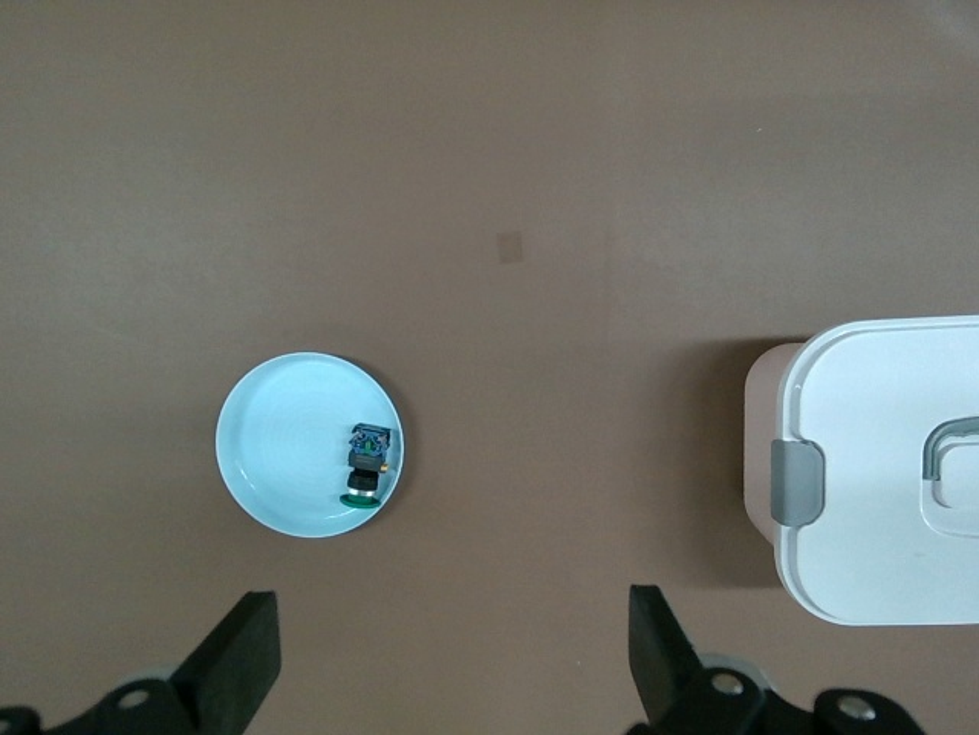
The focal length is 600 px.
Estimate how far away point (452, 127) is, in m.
0.563
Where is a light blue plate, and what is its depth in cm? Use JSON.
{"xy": [286, 420], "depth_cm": 59.2}
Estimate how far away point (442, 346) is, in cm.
58.5
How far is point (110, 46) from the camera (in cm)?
55.7
